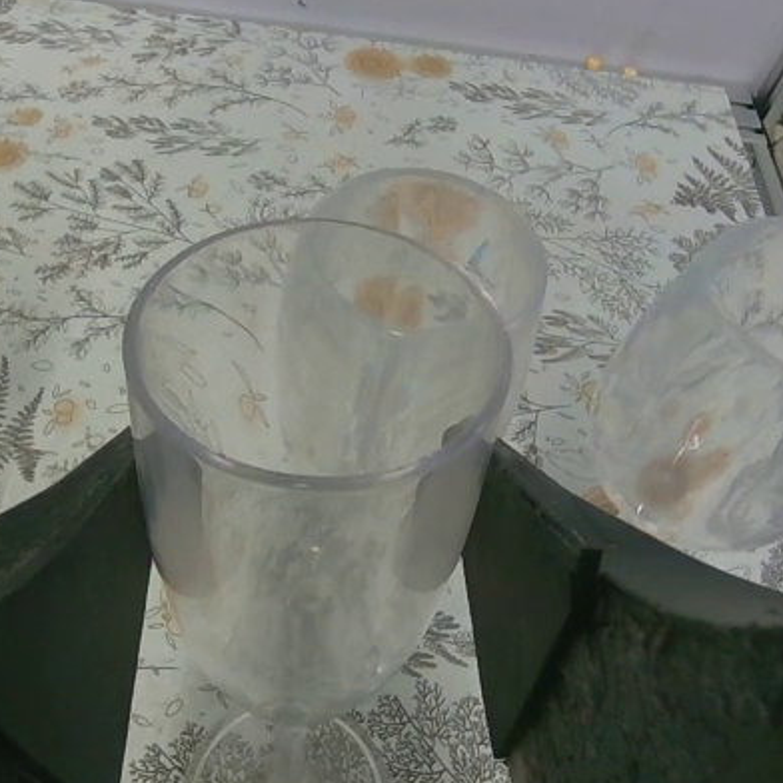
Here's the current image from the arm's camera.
(1) How far from the tips of my gripper is the stem at (290, 776)? No need to be exact. Write numbers in words.
Solution: Eighteen centimetres
